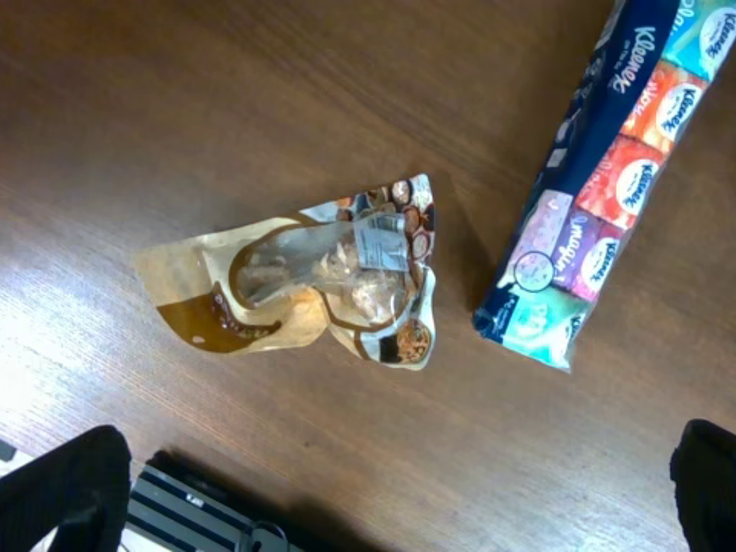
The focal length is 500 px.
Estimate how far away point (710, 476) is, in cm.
8.5
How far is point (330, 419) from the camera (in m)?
0.410
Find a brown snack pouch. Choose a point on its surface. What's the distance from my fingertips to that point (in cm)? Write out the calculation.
Where the fingertips would meet: pixel (420, 454), depth ~ 9.5 cm
Brown snack pouch: pixel (319, 269), depth ~ 35.7 cm
Forward = object depth - fingertip depth = 35.7 - 9.5 = 26.2 cm
Right of the fingertips ~ -7.5 cm
Down from the fingertips ~ -4.0 cm
Straight-line distance = sqrt(forward**2 + right**2 + down**2) = sqrt(26.2**2 + (-7.5)**2 + (-4.0)**2) = 27.5 cm
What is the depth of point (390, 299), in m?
0.344
